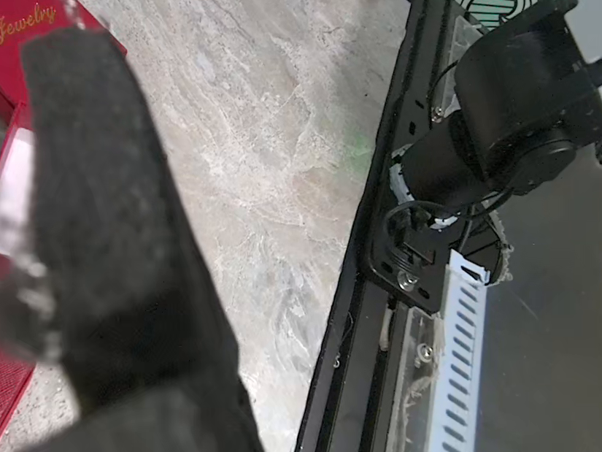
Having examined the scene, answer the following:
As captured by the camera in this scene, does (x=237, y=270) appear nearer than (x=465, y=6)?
Yes

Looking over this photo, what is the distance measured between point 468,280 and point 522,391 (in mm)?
87

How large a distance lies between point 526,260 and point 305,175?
0.234 m

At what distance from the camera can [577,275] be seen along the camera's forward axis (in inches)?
20.05

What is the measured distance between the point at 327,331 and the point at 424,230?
0.119 meters

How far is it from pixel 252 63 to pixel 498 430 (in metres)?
0.314

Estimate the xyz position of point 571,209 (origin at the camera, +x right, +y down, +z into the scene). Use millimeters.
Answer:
(277, -14, 555)

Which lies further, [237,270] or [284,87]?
[284,87]

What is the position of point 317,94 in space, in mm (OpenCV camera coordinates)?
(10, -101, 416)

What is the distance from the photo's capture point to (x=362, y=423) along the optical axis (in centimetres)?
30.8

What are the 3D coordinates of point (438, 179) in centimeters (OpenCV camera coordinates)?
(9.5, -3.0, 36.7)

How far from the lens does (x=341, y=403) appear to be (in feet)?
0.998

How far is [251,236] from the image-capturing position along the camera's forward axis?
0.321 m

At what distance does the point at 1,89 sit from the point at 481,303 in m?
0.368

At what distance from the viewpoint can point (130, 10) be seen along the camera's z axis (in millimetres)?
346

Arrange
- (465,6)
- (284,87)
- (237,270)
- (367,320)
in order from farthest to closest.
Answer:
1. (465,6)
2. (284,87)
3. (367,320)
4. (237,270)

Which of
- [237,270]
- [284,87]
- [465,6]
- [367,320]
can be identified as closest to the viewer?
[237,270]

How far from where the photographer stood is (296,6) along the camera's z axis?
1.487 ft

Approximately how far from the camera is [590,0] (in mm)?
314

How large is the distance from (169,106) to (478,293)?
278mm

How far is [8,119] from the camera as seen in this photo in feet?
0.843

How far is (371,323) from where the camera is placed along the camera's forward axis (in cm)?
34.3

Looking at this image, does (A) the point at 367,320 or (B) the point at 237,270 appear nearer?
(B) the point at 237,270
